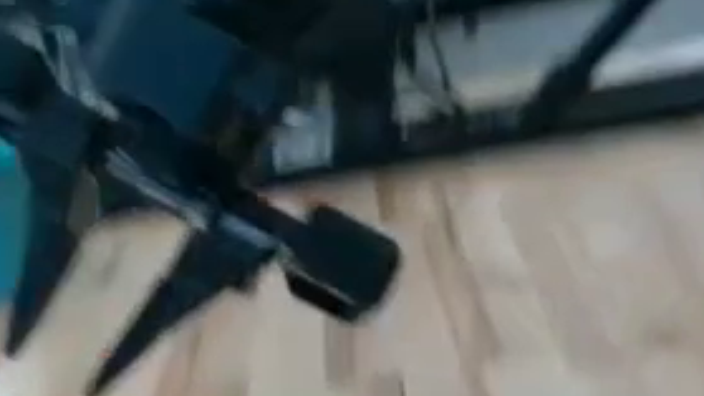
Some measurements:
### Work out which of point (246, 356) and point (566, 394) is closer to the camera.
Point (566, 394)

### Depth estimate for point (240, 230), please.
285 mm

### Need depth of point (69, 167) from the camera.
276 mm

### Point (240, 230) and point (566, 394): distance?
214 mm

